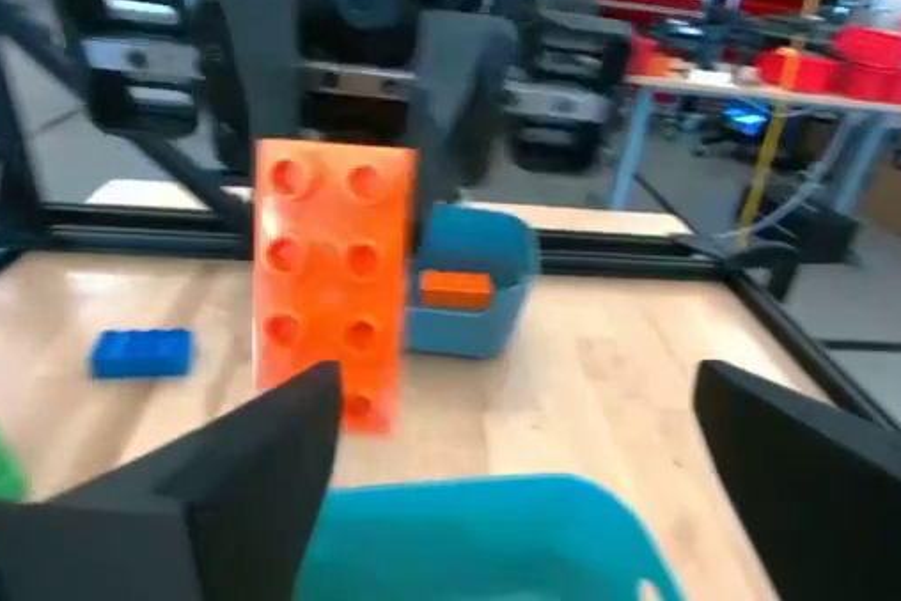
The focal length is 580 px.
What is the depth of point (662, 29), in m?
2.634
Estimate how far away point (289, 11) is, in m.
0.166
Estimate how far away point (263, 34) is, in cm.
16.4
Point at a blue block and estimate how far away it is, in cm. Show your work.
Pixel: (135, 353)
Endpoints: (141, 329), (142, 377)
Size in the image = √((142 - 141)² + (377 - 329)²) = 48 px
Physical size ≈ 3.6 cm
Depth = focal length · physical size / size in the image = 580 · 3.6 / 48 = 43.5 cm
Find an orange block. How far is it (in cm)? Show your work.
Pixel: (332, 187)
Endpoints: (255, 280), (405, 291)
Size in the image = √((405 - 255)² + (291 - 280)²) = 150 px
Physical size ≈ 3.1 cm
Depth = focal length · physical size / size in the image = 580 · 3.1 / 150 = 12.0 cm
